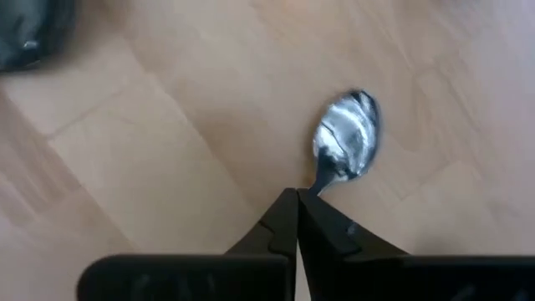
Sideways move to line up with the silver spoon, please. No need to be exact.
Answer: 20 millimeters to the right
In the wrist cam view, is the silver spoon up or down from where the gripper points, and by how much? No need to be exact.
Answer: 25 millimeters up
